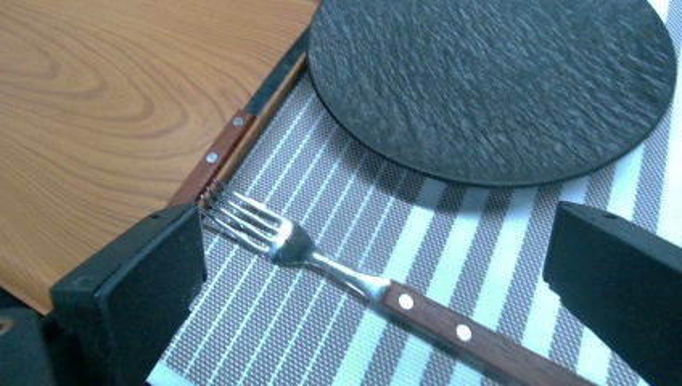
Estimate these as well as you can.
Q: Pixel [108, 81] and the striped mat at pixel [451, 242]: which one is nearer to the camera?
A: the striped mat at pixel [451, 242]
